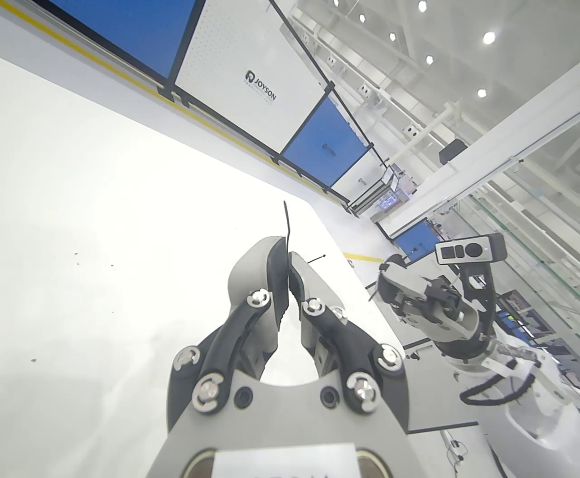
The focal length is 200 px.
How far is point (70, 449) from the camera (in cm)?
12.3
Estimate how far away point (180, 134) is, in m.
1.593
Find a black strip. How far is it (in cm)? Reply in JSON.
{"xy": [329, 88], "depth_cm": 211.4}
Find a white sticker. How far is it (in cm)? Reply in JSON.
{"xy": [317, 460], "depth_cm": 4.5}
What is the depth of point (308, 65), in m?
1.905
